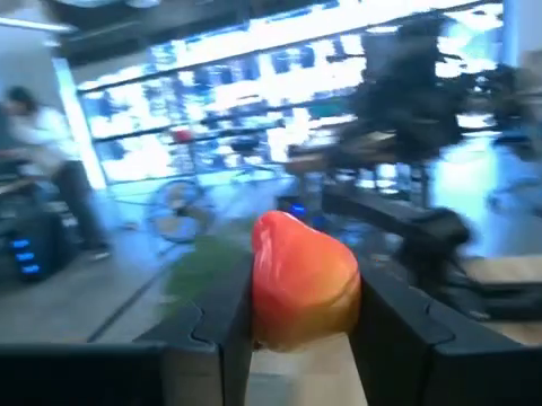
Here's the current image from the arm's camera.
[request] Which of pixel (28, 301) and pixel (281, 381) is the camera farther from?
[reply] pixel (28, 301)
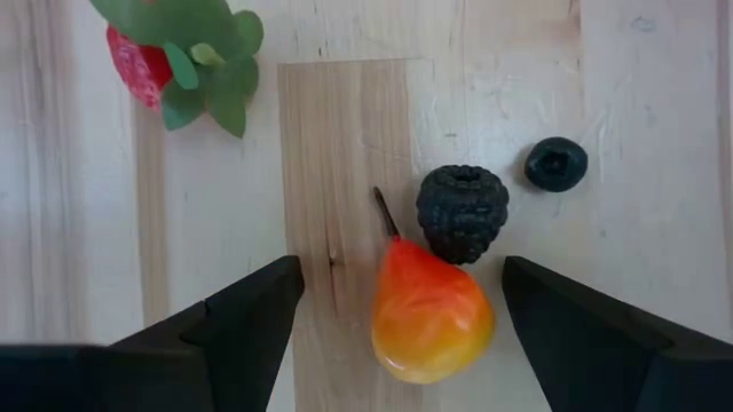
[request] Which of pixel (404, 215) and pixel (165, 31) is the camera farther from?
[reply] pixel (404, 215)
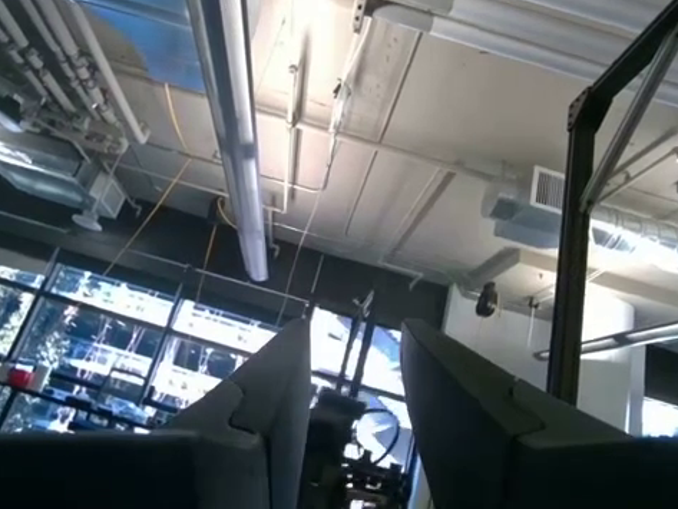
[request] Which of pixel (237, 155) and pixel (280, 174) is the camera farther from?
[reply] pixel (280, 174)
